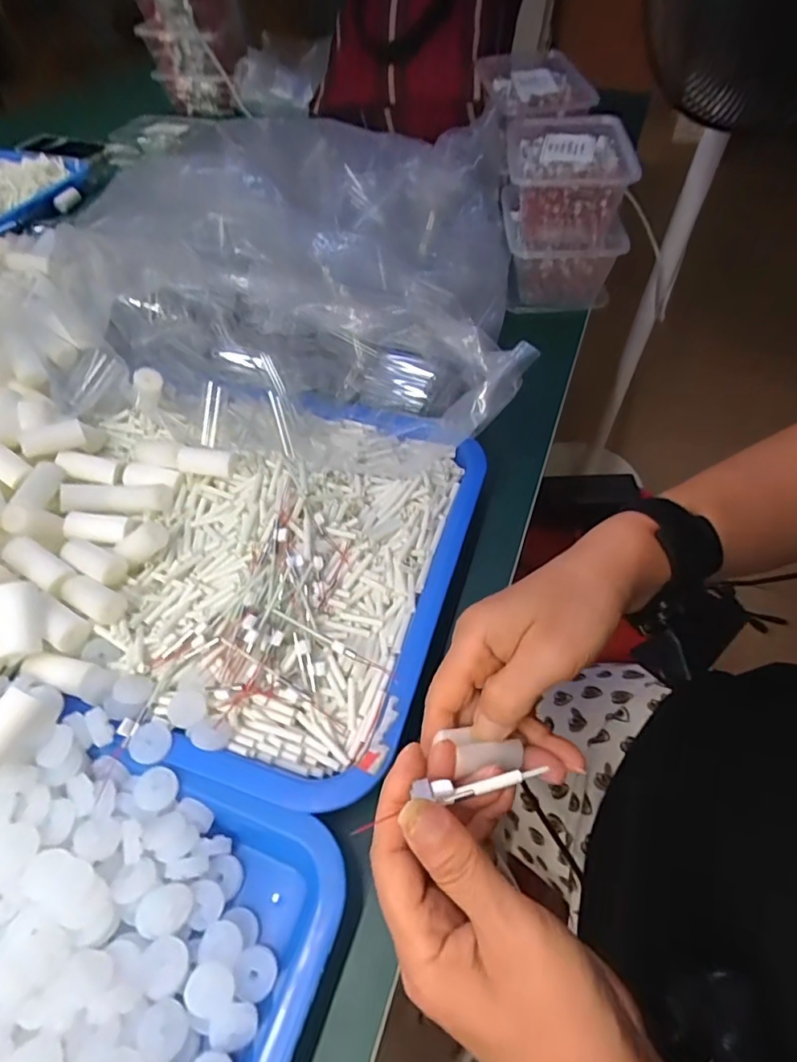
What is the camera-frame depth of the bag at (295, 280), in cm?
48.7
